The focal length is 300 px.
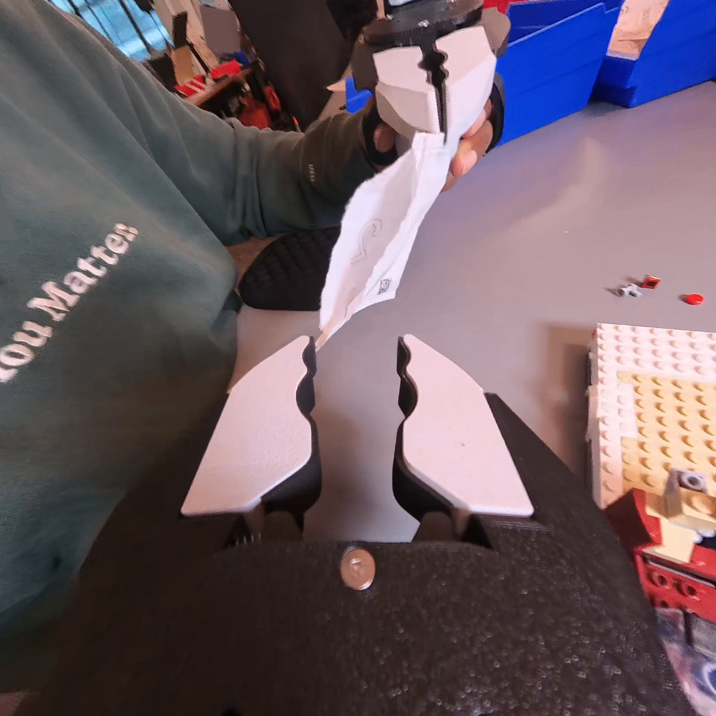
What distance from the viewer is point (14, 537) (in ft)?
0.51

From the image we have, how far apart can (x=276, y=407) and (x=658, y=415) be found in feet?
0.61

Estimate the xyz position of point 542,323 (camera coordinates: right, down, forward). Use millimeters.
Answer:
(138, -26, 225)

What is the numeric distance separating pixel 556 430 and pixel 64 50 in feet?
1.46

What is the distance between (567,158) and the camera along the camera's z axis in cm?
34.9

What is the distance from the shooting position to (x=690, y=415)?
0.480 feet

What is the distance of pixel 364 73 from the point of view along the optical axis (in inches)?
6.72

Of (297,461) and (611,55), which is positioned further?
(611,55)

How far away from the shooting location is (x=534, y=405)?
0.623 ft

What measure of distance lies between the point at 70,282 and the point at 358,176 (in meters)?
0.25

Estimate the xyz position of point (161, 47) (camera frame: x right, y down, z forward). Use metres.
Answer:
(-3.027, -4.777, 4.622)

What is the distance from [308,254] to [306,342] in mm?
249

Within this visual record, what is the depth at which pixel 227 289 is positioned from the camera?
31.2cm

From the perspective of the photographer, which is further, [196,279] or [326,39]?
[326,39]

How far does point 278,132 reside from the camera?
0.36 m

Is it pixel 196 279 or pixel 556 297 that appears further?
pixel 196 279

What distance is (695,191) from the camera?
262 millimetres

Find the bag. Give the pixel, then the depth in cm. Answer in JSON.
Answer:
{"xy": [371, 240], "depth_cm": 11.8}
